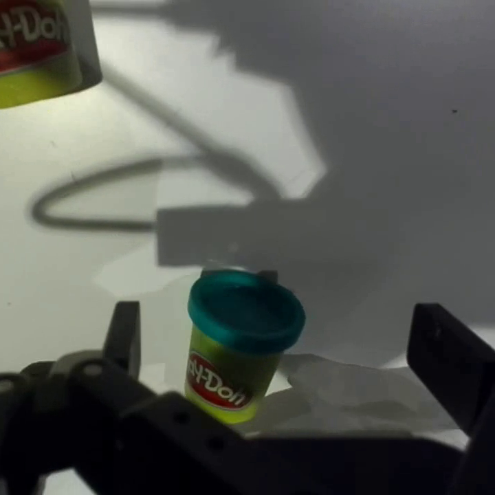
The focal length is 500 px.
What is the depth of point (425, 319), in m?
0.150
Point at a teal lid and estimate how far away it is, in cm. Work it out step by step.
Position in the image: (244, 312)
Edges: (191, 288), (298, 336)
Apparent span = sqrt((298 - 191)^2 + (336 - 288)^2) = 117 px
True span: about 5.0 cm
Depth = focal length * true span / apparent span = 500 * 5.0 / 117 = 21.4 cm
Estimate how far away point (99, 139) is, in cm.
22.1
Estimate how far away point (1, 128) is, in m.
0.219
